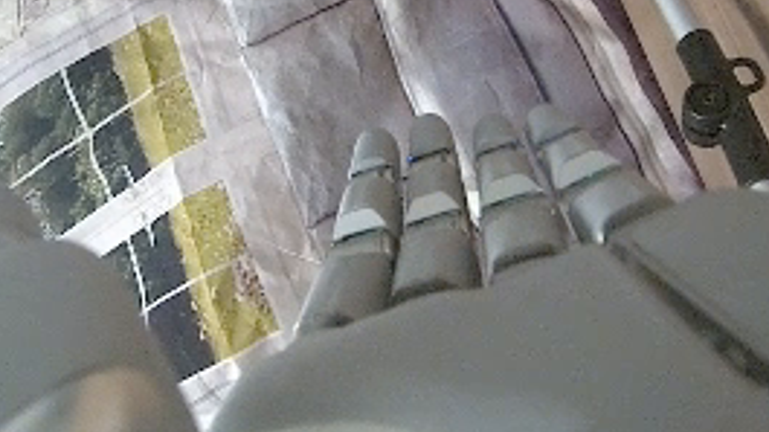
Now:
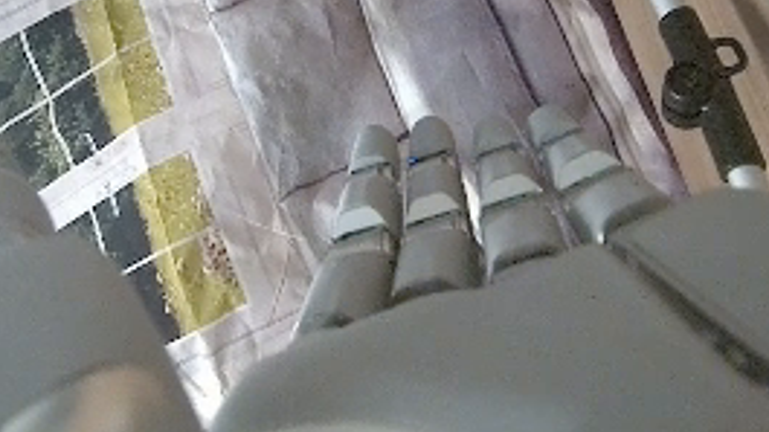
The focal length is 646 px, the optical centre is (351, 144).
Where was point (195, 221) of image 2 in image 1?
[229, 250]
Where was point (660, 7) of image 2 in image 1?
[677, 30]
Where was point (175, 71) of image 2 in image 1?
[208, 104]
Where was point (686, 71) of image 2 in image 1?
[704, 91]
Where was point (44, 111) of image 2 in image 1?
[84, 145]
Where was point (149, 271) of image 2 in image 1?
[183, 298]
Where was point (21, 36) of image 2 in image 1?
[63, 74]
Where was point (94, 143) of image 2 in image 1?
[131, 175]
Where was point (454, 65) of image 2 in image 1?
[478, 92]
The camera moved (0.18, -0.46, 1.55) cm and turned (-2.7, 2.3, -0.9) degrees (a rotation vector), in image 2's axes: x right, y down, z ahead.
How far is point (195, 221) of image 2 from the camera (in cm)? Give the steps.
In image 1: (229, 250)
Lens distortion: small, but non-square pixels can throw off triangulation
Depth by eye ~ 60.0 cm
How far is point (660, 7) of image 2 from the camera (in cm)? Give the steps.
In image 1: (677, 30)
Lens distortion: small, but non-square pixels can throw off triangulation
Depth by eye ~ 33.7 cm
